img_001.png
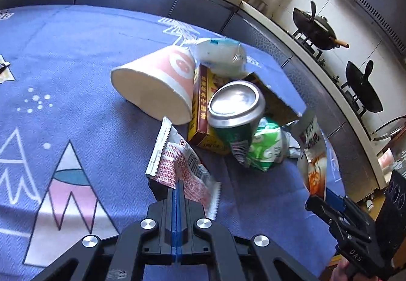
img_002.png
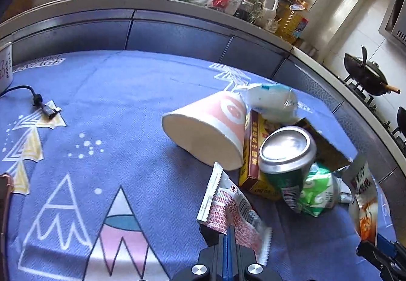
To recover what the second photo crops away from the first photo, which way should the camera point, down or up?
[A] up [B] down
B
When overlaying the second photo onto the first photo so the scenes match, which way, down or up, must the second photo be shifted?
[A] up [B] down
A
